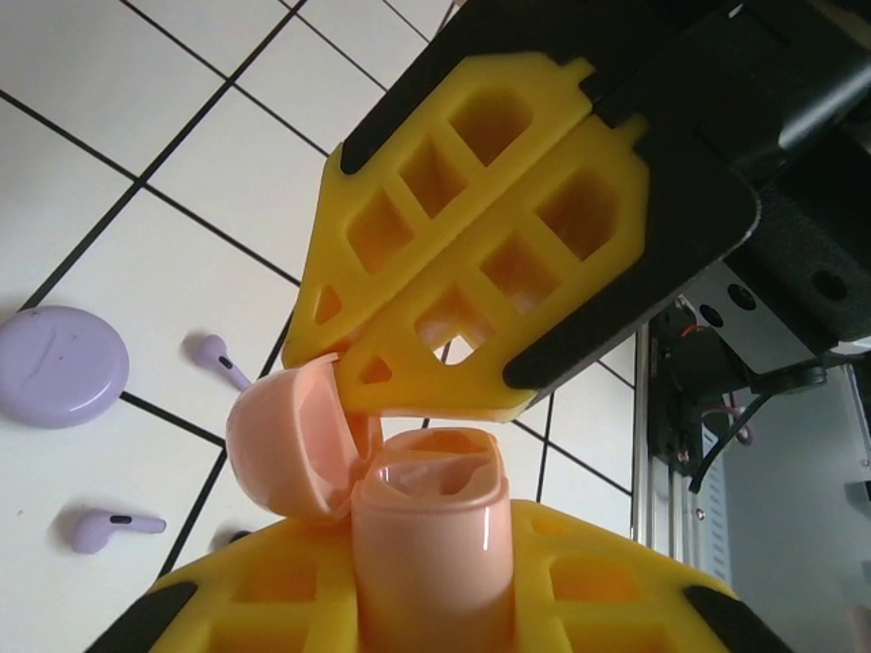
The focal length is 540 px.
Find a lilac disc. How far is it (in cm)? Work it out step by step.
Location: (64, 361)
Opposite edges: (64, 308), (64, 426)
Span in pixels = 426 - 308 = 118 px
Physical span ≈ 4.7 cm
Distance from the camera = focal length × physical span / span in pixels = 540 × 4.7 / 118 = 21.5 cm
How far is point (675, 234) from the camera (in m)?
0.069
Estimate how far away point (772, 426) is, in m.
0.622
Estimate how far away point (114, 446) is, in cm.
22.3
